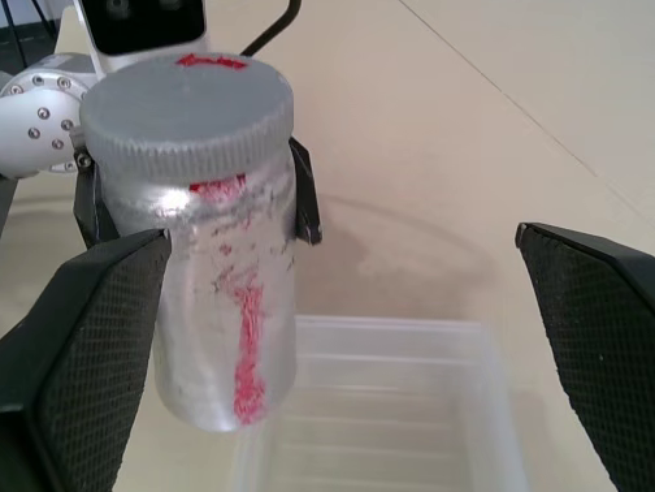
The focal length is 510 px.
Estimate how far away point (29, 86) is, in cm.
24.3
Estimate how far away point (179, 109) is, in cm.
11.6
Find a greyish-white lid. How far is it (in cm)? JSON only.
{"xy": [182, 119], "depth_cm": 11.4}
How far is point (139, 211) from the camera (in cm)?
11.7
